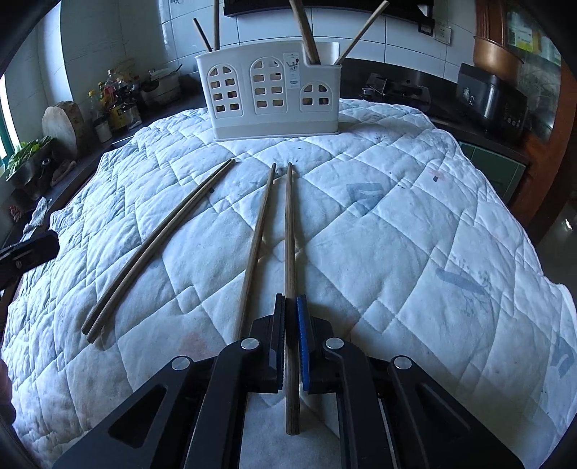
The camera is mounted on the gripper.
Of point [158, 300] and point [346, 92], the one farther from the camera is point [346, 92].
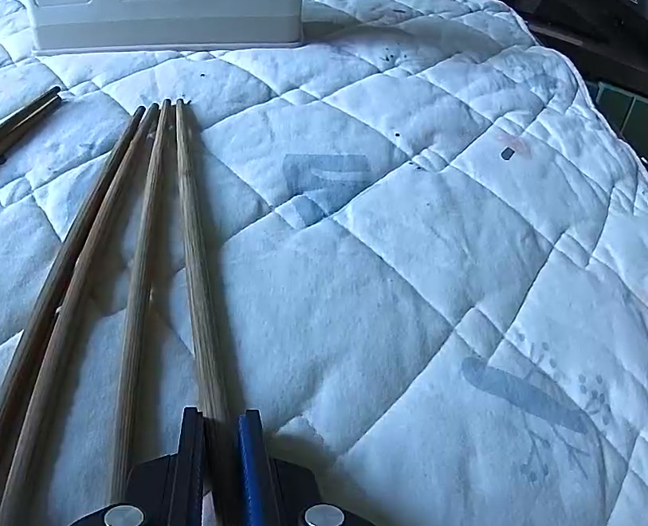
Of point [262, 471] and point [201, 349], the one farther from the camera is point [201, 349].
